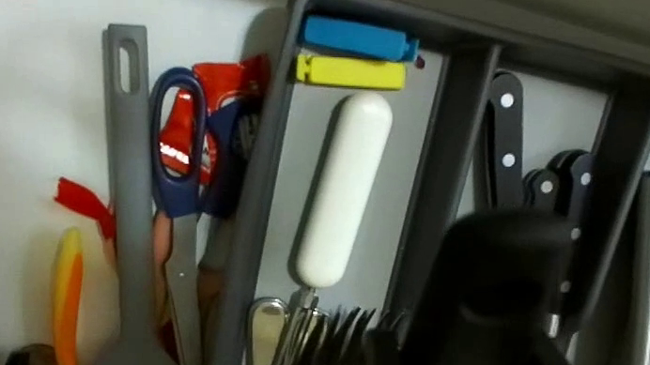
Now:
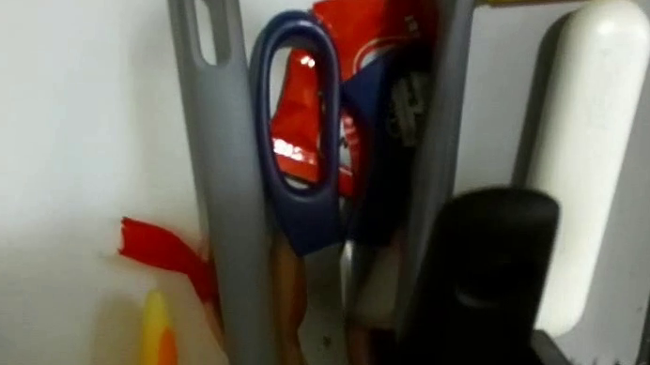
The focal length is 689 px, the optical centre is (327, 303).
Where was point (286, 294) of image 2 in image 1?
[159, 241]
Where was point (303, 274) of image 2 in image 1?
[172, 230]
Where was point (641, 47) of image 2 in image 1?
[386, 123]
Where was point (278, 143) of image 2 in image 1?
[164, 146]
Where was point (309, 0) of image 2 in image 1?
[191, 62]
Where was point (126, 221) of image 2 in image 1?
[62, 180]
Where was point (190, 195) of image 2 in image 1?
[104, 169]
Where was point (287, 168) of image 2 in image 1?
[168, 162]
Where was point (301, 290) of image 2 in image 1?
[169, 240]
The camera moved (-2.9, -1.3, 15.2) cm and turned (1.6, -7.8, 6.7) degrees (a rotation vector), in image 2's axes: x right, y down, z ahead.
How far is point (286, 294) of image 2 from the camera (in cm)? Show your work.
In image 1: (159, 241)
Lens distortion: small
With the camera's turn undone = (159, 241) rotated by (-1.6, 7.8, -6.7) degrees = (251, 276)
Shift in x = 251 - 286 = -35 px
Pixels from centre = 251 - 327 = -76 px
Depth = (focal length · move right - pixels from centre · move ahead) / shift = (689 · (-2.9) - (-76) · 15.2) / (-35) = (-1998.1 - (-1155.2)) / (-35) = -842.9 / (-35) = 24.1 cm
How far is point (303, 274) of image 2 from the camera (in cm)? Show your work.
In image 1: (172, 230)
Lens distortion: small
With the camera's turn undone = (172, 230) rotated by (-1.6, 7.8, -6.7) degrees = (262, 263)
Shift in x = 262 - 303 = -41 px
Pixels from centre = 262 - 327 = -65 px
Depth = (focal length · move right - pixels from centre · move ahead) / shift = (689 · (-2.9) - (-65) · 15.2) / (-41) = (-1998.1 - (-988)) / (-41) = -1010.1 / (-41) = 24.6 cm
